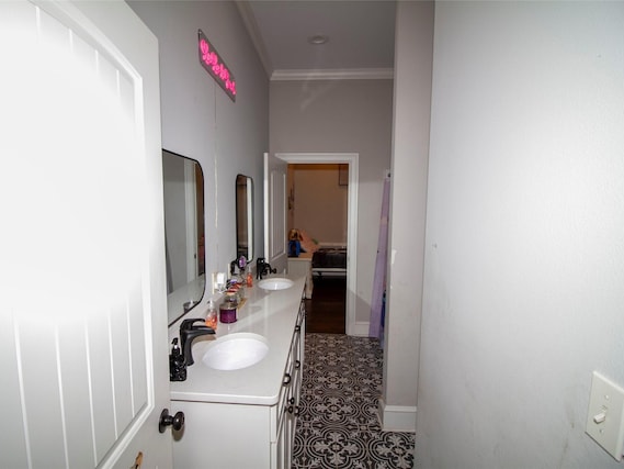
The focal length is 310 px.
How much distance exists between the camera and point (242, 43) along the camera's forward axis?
100.0 inches

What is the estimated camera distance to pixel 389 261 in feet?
7.21

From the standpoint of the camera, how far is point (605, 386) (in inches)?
20.8

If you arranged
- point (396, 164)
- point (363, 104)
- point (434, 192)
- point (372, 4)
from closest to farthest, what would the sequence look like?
point (434, 192), point (396, 164), point (372, 4), point (363, 104)

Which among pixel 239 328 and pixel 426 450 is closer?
pixel 426 450

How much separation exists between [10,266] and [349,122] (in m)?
3.68

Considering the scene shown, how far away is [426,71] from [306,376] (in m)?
2.60

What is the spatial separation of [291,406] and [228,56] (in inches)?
91.3

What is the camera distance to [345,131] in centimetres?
375

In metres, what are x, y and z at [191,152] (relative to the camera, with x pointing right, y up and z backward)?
(-0.63, 0.43, -1.62)

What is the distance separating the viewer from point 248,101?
2.79 metres

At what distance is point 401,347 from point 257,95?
2672mm

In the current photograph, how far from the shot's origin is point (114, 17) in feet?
2.22

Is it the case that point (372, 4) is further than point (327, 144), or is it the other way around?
point (327, 144)

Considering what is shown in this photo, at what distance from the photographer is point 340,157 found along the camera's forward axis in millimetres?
3779

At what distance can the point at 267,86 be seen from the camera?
11.9ft

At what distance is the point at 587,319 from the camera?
56cm

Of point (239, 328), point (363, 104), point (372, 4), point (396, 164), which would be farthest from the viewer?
point (363, 104)

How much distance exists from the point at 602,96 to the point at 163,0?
153cm

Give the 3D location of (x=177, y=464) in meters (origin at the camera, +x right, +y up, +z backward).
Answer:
(-0.51, -0.86, -1.17)

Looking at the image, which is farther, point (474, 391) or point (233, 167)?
point (233, 167)

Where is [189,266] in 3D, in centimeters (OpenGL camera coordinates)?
(-63, -16, -159)

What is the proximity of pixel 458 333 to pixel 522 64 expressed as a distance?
76 centimetres
